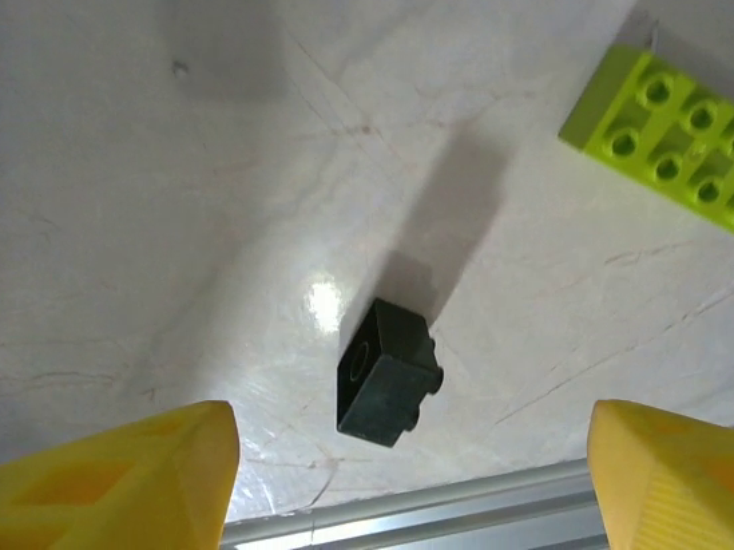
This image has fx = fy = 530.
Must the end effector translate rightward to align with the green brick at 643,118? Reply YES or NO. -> YES
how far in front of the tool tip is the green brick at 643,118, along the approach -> Around 3.0 inches
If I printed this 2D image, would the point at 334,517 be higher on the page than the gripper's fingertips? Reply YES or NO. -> NO
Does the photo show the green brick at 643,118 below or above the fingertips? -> Above
